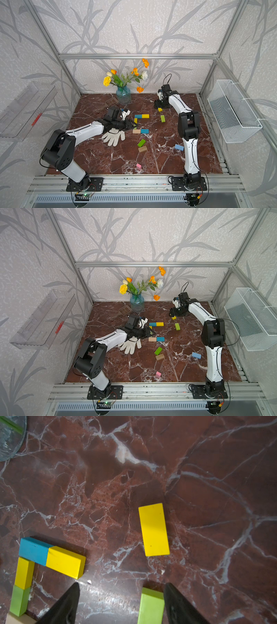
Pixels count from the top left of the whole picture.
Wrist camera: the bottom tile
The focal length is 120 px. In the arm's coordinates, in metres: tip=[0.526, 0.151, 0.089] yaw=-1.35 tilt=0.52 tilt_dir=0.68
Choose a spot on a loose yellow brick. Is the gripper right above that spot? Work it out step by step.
Loose yellow brick: pixel (154, 529)
Spot straight below the gripper: (135, 558)
Gap right in the image ≈ 0.026 m
Gap up in the image ≈ 0.040 m
Image right, in the arm's axes = (cos(yaw), sin(yaw)) = (cos(-1.35), sin(-1.35)) = (0.219, -0.976)
Image up, in the arm's axes = (-sin(yaw), cos(yaw)) = (0.976, 0.219)
Move = gap right × image right + gap up × image up = 0.026 × (0.219, -0.976) + 0.040 × (0.976, 0.219) = (0.045, -0.017) m
New position = tip + move = (0.526, 0.151) + (0.045, -0.017) = (0.571, 0.134) m
Length of the move = √(0.045² + (-0.017)²) = 0.048 m
Lined up (within 0.02 m)? 0.048 ≥ 0.02, so no
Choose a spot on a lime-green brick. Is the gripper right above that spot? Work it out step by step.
Lime-green brick: pixel (151, 605)
Spot straight below the gripper: (135, 558)
Gap right in the image ≈ 0.023 m
Gap up in the image ≈ -0.051 m
Image right, in the arm's axes = (cos(yaw), sin(yaw)) = (cos(-1.35), sin(-1.35)) = (0.219, -0.976)
Image up, in the arm's axes = (-sin(yaw), cos(yaw)) = (0.976, 0.219)
Move = gap right × image right + gap up × image up = 0.023 × (0.219, -0.976) + (-0.051) × (0.976, 0.219) = (-0.045, -0.034) m
New position = tip + move = (0.526, 0.151) + (-0.045, -0.034) = (0.481, 0.117) m
Length of the move = √((-0.045)² + (-0.034)²) = 0.056 m
Lined up (within 0.02 m)? 0.056 ≥ 0.02, so no
